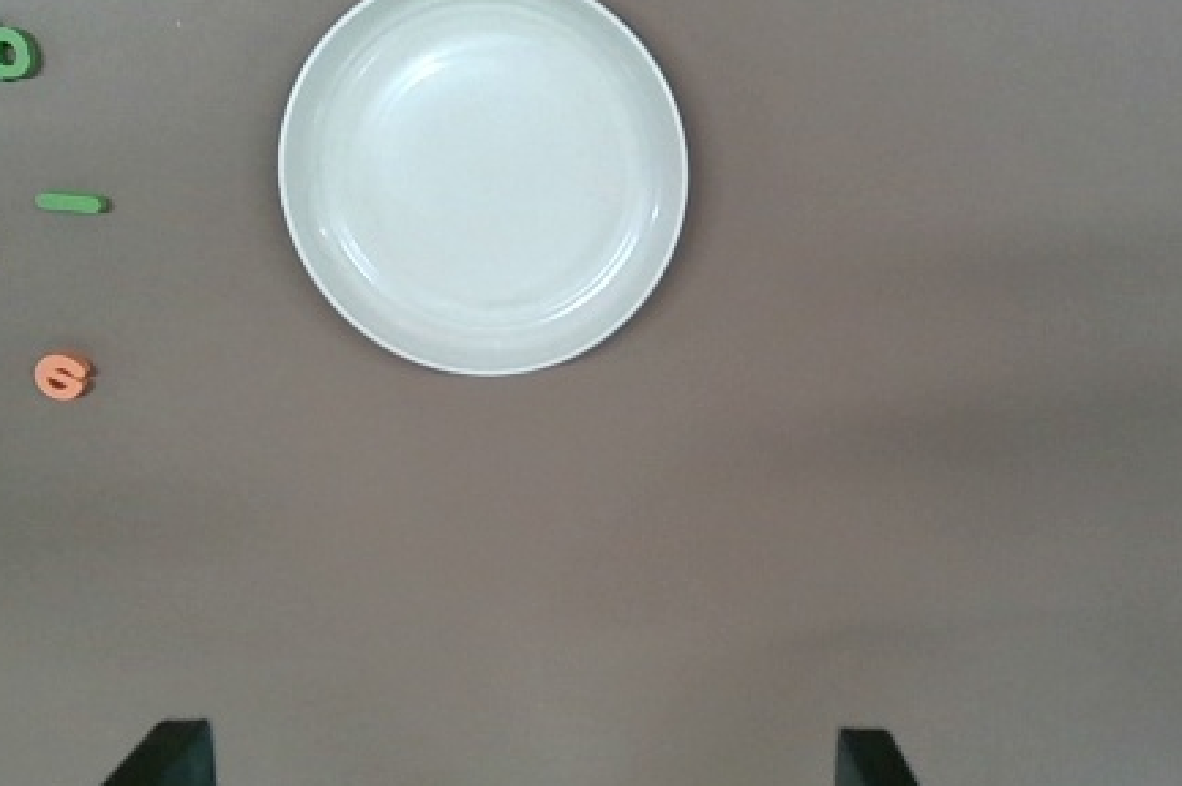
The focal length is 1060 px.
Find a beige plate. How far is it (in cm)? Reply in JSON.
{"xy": [484, 167], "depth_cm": 53.3}
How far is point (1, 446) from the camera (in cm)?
57.8
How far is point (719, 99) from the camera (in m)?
0.53
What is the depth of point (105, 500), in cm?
58.9
